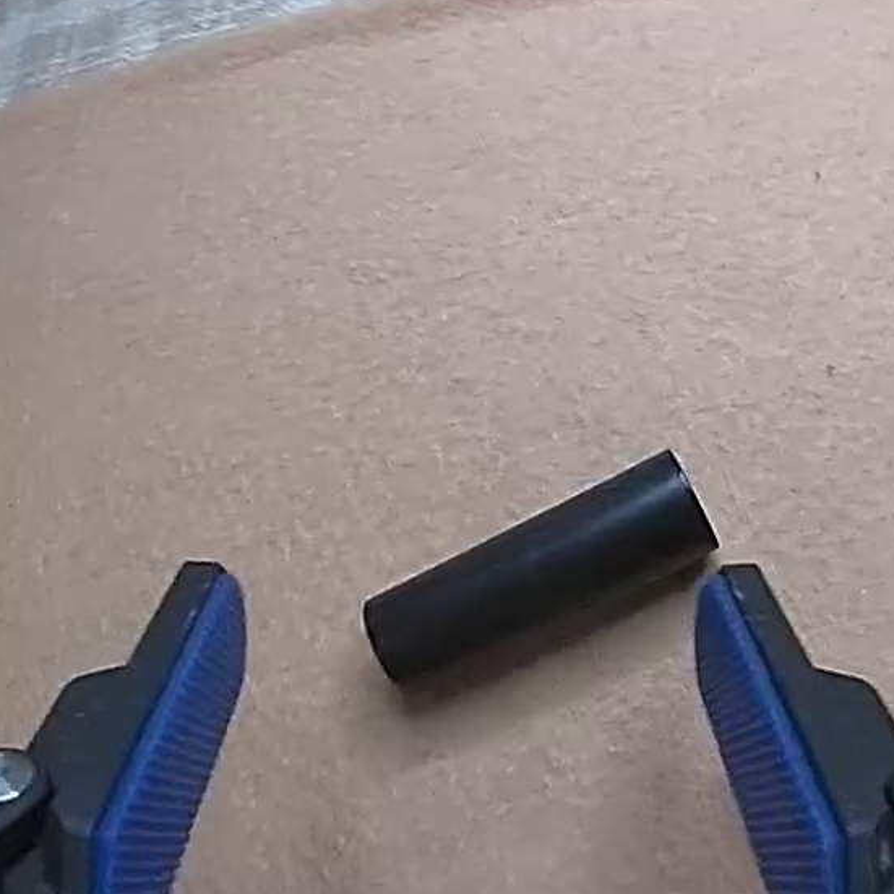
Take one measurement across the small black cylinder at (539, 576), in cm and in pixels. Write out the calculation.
Real size ~ 5.1 cm
Edges: (377, 657), (695, 499)
Apparent size = sqrt((695 - 377)**2 + (657 - 499)**2) = 355 px
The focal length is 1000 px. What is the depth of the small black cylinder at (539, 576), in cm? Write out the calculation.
Depth = focal length * real size / apparent size = 1000 * 5.1 / 355 = 14.4 cm
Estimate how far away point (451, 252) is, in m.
0.182
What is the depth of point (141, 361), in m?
0.194
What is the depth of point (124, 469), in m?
0.185
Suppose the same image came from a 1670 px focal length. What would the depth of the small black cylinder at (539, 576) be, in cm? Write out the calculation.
Depth = focal length * real size / apparent size = 1670 * 5.1 / 355 = 24.0 cm
